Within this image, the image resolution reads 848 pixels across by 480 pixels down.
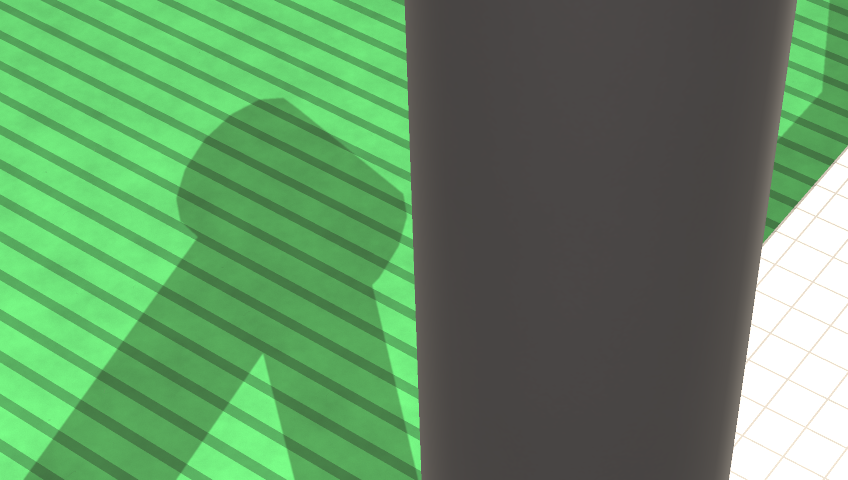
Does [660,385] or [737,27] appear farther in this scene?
[660,385]

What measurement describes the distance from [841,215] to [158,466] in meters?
1.128

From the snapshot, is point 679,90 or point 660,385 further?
point 660,385

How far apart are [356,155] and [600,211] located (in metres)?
1.996

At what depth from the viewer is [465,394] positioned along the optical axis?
282 mm

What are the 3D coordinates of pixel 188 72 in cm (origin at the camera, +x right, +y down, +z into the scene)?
(-28.4, -20.2, 235.1)

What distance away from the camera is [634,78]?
0.758 ft

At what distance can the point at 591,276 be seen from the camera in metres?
0.254

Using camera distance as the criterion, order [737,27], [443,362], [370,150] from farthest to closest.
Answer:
[370,150] → [443,362] → [737,27]

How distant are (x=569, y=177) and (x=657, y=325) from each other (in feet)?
0.102

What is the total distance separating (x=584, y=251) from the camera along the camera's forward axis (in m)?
0.251

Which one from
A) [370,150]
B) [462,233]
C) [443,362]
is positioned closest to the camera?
[462,233]

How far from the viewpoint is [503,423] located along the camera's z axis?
28.0cm

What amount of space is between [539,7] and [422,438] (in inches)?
3.95

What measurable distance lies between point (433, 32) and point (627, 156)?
0.028 metres

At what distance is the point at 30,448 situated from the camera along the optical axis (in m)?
1.937

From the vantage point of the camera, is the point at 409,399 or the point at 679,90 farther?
the point at 409,399

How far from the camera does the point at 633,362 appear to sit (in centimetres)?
26.7

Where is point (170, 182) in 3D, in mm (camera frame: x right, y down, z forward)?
(-288, -65, 2211)

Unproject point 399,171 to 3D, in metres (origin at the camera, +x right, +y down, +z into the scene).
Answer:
(-0.028, -0.078, 2.216)

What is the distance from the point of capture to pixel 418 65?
250 mm

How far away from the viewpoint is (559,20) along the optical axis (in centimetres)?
22.6

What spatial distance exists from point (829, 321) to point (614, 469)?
602 millimetres
